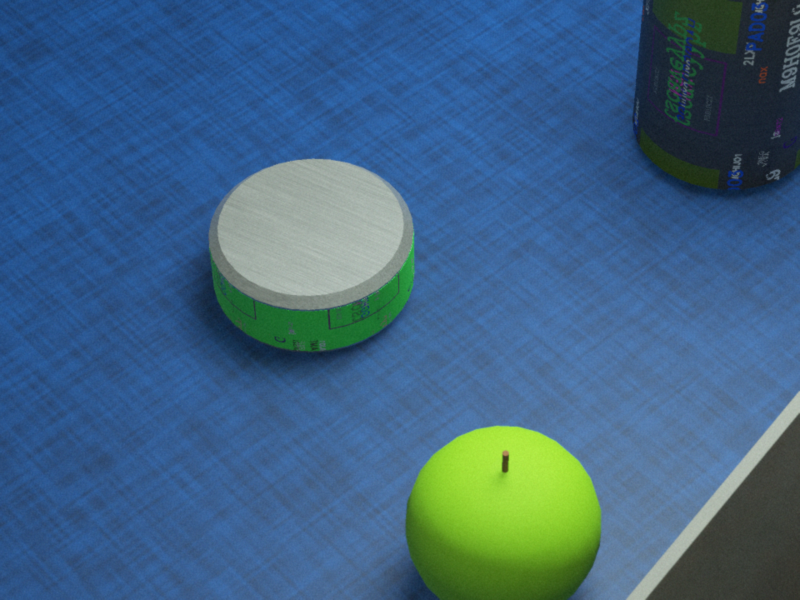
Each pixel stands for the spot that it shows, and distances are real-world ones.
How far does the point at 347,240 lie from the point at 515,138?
0.404ft

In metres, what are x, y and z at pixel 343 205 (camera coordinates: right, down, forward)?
(-0.023, -0.039, 0.906)

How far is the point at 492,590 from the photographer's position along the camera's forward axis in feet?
2.54

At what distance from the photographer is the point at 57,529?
0.84 m

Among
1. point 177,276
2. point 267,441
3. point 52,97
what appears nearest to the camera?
point 267,441

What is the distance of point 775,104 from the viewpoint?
0.91 metres

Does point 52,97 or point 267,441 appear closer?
point 267,441

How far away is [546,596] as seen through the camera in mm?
779

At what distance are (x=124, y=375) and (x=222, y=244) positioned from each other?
67 mm

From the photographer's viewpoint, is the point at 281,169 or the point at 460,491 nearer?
the point at 460,491

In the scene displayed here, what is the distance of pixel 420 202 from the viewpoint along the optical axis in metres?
0.95

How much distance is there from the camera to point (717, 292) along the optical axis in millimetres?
918

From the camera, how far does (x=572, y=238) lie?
3.082 feet

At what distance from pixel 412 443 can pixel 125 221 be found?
175mm

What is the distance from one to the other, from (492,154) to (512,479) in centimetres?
23.8

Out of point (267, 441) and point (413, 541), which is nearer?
point (413, 541)

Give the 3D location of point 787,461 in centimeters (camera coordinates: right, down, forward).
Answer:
(12.0, 5.0, 67.7)

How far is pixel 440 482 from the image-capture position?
2.563 ft

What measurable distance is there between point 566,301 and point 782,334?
0.298 feet

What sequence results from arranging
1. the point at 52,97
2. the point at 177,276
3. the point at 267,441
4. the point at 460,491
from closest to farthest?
the point at 460,491, the point at 267,441, the point at 177,276, the point at 52,97

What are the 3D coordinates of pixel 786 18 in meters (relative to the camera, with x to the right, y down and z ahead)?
(0.156, -0.113, 0.876)

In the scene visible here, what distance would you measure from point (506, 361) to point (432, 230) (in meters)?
0.08

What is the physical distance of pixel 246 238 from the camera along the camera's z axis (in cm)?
89.5
